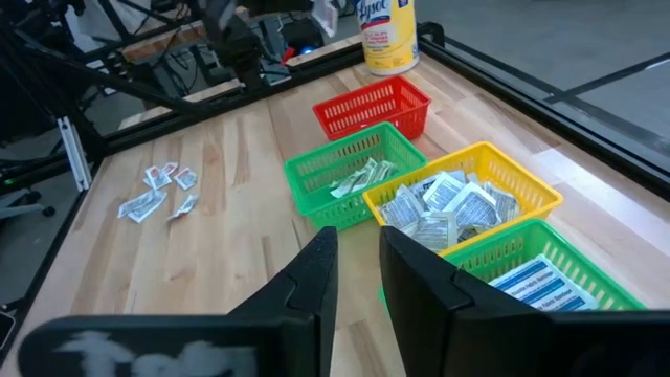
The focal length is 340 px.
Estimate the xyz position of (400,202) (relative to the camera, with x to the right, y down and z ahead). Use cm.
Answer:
(6.5, 1.6, 33.1)

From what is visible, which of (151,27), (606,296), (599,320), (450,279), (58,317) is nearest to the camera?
(599,320)

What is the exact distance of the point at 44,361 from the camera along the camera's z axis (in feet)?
0.116

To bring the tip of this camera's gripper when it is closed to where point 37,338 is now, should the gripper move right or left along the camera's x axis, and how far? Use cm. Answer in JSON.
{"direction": "left", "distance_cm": 4.1}

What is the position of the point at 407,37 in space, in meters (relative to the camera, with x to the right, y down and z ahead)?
(0.135, -0.272, 0.618)

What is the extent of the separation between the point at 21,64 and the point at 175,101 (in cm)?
24.0

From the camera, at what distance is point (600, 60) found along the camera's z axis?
1912 mm

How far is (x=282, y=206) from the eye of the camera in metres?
0.457

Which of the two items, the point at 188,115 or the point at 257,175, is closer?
the point at 257,175

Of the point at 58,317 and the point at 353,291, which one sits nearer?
the point at 353,291

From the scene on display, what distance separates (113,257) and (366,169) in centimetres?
37.0

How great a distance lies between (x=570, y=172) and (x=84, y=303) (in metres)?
0.596

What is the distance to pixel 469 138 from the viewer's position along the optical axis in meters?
0.462

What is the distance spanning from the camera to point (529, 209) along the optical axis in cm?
31.6

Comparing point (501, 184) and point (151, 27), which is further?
point (151, 27)

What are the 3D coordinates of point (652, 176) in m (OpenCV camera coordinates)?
(0.314, -0.010, 0.331)

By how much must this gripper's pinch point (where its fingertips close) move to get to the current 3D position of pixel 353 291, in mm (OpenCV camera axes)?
(9, 85, 224)

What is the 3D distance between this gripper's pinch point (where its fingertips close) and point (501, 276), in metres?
0.217

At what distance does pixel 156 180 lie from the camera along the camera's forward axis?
588 millimetres

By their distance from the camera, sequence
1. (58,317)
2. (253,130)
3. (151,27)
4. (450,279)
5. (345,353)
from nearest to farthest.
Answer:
1. (450,279)
2. (345,353)
3. (58,317)
4. (253,130)
5. (151,27)

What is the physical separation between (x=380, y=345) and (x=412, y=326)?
23.1cm

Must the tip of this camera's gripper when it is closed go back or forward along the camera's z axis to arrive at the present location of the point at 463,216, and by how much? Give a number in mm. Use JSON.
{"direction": "forward", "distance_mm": 198}

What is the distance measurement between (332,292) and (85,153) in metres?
0.786

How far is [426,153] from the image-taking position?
46.3cm

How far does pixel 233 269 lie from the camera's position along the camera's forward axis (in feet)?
1.304

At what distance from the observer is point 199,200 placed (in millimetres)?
515

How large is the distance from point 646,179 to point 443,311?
39.9 centimetres
